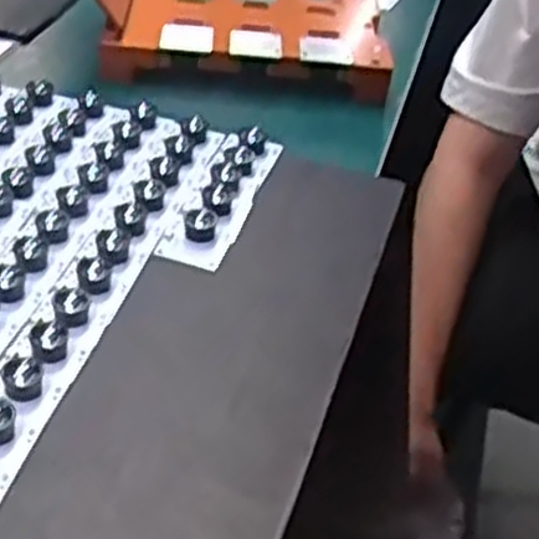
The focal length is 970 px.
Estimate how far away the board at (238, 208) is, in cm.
68.6
